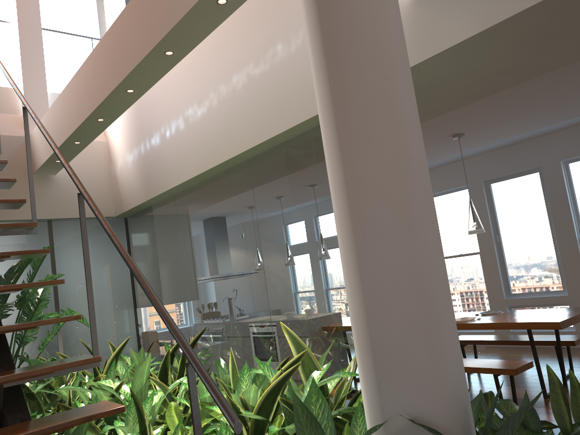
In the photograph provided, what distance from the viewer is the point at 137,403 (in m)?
2.13

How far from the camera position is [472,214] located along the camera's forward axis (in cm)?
485

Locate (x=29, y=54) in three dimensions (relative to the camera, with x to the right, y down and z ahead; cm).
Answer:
(-264, -165, 510)

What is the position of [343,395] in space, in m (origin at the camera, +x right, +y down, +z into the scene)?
(0.27, 0.89, 2.52)

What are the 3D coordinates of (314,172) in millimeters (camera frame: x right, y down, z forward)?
(149, -279, 3113)

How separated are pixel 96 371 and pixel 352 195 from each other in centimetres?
266

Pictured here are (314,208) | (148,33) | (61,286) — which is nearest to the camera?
(148,33)

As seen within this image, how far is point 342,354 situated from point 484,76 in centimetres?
174

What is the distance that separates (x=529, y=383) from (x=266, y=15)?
4.27 metres

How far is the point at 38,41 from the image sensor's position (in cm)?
518

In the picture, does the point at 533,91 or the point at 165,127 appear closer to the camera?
the point at 533,91

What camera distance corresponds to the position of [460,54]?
2285mm

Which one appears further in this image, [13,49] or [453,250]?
[453,250]

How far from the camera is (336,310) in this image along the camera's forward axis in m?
3.01

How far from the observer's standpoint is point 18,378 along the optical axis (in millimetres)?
1746

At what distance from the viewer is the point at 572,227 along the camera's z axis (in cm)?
627

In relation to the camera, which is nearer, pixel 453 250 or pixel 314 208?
pixel 314 208

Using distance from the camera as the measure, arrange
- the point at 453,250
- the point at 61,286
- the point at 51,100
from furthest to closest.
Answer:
the point at 453,250 > the point at 51,100 > the point at 61,286

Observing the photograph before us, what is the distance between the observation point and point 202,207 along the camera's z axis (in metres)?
4.18

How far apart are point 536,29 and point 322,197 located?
1.42 m

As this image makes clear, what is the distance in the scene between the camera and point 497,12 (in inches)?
79.6

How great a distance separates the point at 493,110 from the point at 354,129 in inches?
125

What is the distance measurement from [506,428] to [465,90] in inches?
78.5
